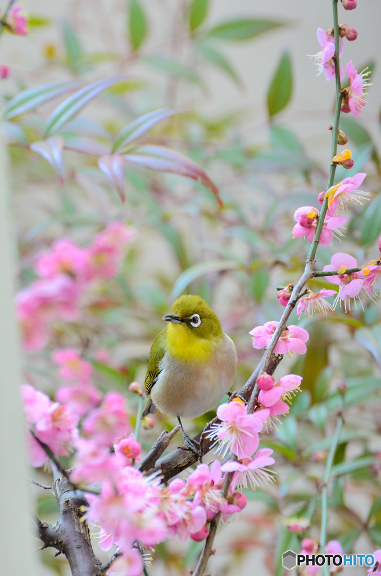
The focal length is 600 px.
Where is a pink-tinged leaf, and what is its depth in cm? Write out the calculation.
Pixel: (171, 164)
Opposite edges: (134, 150), (217, 188)
Size in pixels = sqrt((217 - 134)^2 + (188 - 150)^2) = 91 px
Actual size ≈ 5.5 cm
Depth = focal length * actual size / size in pixels = 600 * 5.5 / 91 = 36.3 cm
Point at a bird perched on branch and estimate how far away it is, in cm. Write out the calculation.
Pixel: (190, 363)
Opposite edges: (185, 444), (200, 296)
Size in pixels = sqrt((200 - 185)^2 + (444 - 296)^2) = 149 px
Actual size ≈ 9.2 cm
Depth = focal length * actual size / size in pixels = 600 * 9.2 / 149 = 37.0 cm
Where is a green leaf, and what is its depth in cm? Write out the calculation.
Pixel: (77, 103)
Opposite edges: (45, 128), (125, 76)
Size in pixels = sqrt((125 - 45)^2 + (128 - 76)^2) = 95 px
Actual size ≈ 5.8 cm
Depth = focal length * actual size / size in pixels = 600 * 5.8 / 95 = 36.6 cm
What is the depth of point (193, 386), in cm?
36.5
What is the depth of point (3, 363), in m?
0.228
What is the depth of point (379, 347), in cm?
40.7
